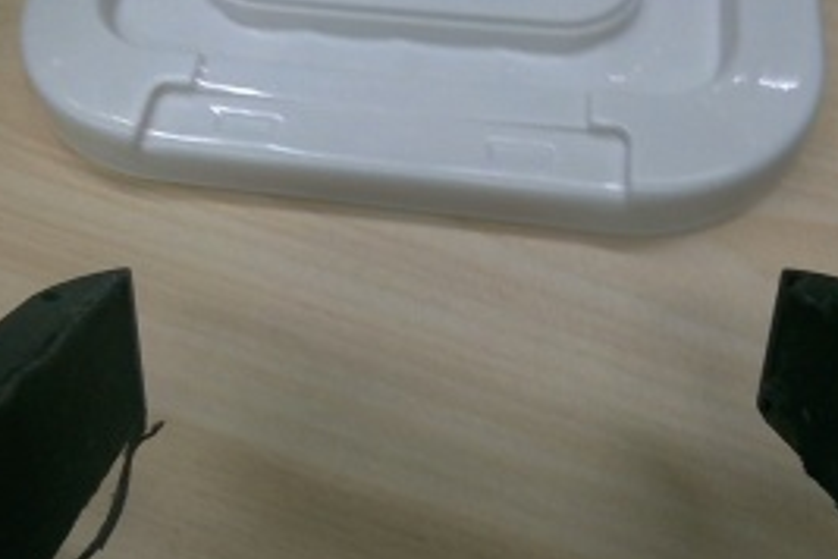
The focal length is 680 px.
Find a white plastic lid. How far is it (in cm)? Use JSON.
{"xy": [419, 73], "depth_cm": 14.4}
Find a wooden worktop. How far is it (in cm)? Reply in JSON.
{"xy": [387, 403], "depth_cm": 11.9}
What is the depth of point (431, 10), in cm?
14.3
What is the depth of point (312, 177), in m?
0.133
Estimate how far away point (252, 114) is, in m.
0.135
